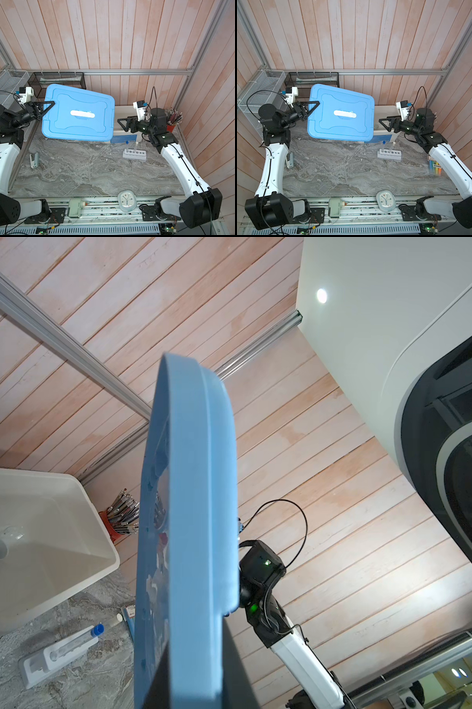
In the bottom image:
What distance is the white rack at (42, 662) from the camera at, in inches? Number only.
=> 16.6
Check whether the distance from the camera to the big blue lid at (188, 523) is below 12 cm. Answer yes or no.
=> yes
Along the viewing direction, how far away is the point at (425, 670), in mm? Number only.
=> 816
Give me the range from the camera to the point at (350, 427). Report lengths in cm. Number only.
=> 93.7
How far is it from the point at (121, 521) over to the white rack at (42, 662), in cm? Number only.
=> 38.9
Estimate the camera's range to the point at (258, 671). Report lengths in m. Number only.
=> 0.879
